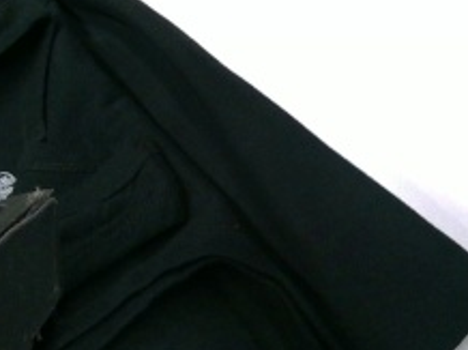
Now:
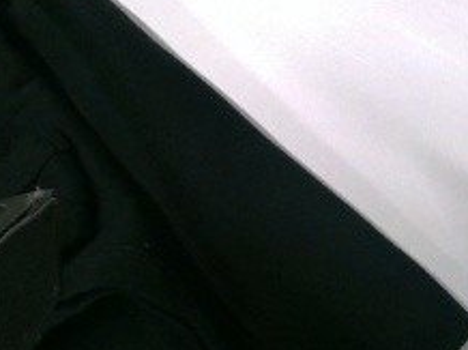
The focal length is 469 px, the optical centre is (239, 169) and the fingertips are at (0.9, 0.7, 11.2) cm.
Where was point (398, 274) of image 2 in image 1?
[438, 249]
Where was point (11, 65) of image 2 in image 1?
[104, 85]
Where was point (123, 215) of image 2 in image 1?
[213, 203]
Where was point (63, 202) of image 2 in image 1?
[163, 193]
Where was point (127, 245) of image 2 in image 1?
[222, 224]
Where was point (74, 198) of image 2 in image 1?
[170, 190]
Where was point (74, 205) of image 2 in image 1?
[171, 195]
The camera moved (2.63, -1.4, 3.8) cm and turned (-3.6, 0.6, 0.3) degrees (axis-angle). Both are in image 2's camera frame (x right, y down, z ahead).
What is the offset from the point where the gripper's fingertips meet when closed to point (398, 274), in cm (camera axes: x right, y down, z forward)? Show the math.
In image 1: (438, 249)
Lens distortion: small
Without the rotation = (438, 249) rotated by (3.6, -0.6, -0.3) degrees = (431, 218)
Shift in y = 218 - 274 = -56 px
Pixels from centre = 218 - 169 = 49 px
Depth = (focal length · move down - pixels from centre · move ahead) / shift = (469 · (-1.4) - 49 · 3.8) / (-56) = (-656.6 - 186.2) / (-56) = -842.8 / (-56) = 15.0 cm
Right of the camera = (x - centre x) · depth / focal length = (398 - 239) · 15.0 / 469 = 5.1 cm
Down from the camera = (y - centre y) · depth / focal length = (274 - 169) · 15.0 / 469 = 3.4 cm
Offset = (right, down, depth) - fingertips = (5.1, 3.4, 15.0) - (0.9, 0.7, 11.2) = (4.2, 2.7, 3.8) cm
Between the fingers? no
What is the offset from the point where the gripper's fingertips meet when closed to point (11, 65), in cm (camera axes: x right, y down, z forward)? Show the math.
In image 1: (104, 85)
Lens distortion: small
Without the rotation = (104, 85) rotated by (3.6, -0.6, -0.3) degrees = (96, 55)
Shift in x = 96 - 11 = 85 px
Pixels from centre = 96 - 239 = -143 px
Depth = (focal length · move right - pixels from centre · move ahead) / shift = (469 · 2.63 - (-143) · 3.8) / 85 = (1233.47 - (-543.4)) / 85 = 1776.87 / 85 = 20.9 cm
Right of the camera = (x - centre x) · depth / focal length = (11 - 239) · 20.9 / 469 = -10.2 cm
Down from the camera = (y - centre y) · depth / focal length = (65 - 169) · 20.9 / 469 = -4.6 cm
Offset = (right, down, depth) - fingertips = (-10.2, -4.6, 20.9) - (0.9, 0.7, 11.2) = (-11.1, -5.3, 9.7) cm
Between the fingers? no
